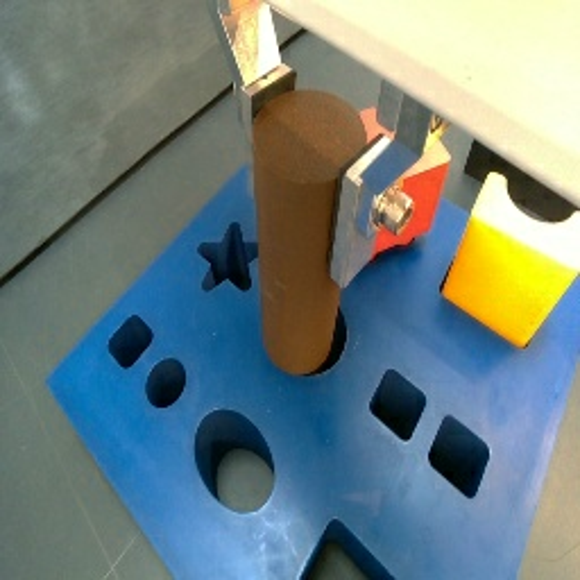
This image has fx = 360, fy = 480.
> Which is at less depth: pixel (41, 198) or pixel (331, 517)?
pixel (331, 517)
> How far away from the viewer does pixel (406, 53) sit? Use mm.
66mm
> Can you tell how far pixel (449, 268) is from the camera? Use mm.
215mm
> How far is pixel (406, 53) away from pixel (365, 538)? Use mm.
145mm
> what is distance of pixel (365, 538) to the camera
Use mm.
155mm
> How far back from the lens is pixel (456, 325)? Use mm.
198mm
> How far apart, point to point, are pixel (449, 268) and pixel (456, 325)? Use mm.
31mm
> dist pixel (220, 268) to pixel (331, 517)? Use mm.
145mm
